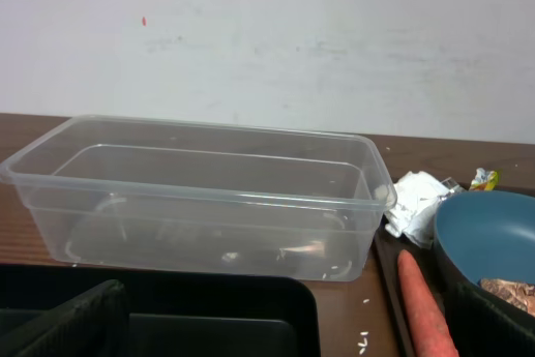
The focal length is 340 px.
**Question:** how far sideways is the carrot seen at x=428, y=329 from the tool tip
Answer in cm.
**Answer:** 10.3 cm to the right

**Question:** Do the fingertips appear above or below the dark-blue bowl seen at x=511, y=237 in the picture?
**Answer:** below

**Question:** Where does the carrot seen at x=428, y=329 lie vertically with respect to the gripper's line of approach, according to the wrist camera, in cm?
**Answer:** 13.5 cm down

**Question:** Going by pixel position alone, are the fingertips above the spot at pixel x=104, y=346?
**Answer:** yes

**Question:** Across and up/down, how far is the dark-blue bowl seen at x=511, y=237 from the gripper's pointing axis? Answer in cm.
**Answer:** 24.7 cm to the right, then 14.8 cm down

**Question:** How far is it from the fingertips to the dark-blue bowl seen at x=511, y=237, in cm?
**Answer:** approximately 37.2 cm

